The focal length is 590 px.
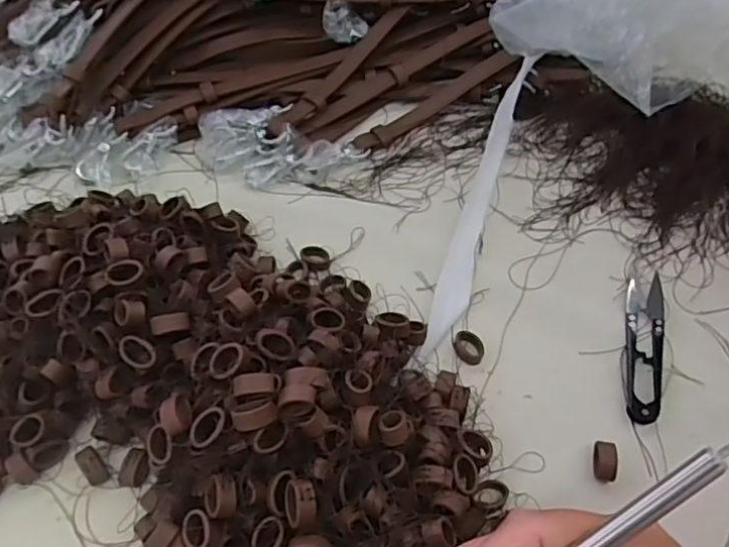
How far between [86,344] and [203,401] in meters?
0.08

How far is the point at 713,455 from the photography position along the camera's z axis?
18.4 cm

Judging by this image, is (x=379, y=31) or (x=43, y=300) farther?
(x=379, y=31)

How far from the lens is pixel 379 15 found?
502mm

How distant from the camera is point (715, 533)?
0.30 metres

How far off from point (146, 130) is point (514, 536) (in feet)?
1.30

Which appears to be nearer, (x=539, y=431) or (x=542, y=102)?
(x=539, y=431)

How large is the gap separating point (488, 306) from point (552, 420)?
0.265ft

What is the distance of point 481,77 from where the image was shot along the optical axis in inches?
18.58

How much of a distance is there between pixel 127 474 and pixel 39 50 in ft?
1.09

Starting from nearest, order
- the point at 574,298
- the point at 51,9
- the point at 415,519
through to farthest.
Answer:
the point at 415,519 → the point at 574,298 → the point at 51,9

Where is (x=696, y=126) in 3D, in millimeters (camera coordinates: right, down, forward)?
(234, -104, 410)

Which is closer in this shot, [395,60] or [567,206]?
[567,206]

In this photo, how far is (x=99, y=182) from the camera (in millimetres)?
451

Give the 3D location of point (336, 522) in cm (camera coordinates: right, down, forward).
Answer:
(-1.3, 11.8, 28.4)

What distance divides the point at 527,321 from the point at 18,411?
11.90 inches

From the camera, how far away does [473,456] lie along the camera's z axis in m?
0.31

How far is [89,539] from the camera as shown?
0.32m

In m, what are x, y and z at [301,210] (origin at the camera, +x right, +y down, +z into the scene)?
(-0.045, -0.046, 0.437)

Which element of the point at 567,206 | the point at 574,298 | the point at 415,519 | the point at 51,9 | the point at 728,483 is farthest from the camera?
the point at 51,9

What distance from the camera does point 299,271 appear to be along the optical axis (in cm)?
40.1

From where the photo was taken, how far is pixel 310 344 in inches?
12.69

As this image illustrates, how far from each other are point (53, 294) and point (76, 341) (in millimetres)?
33
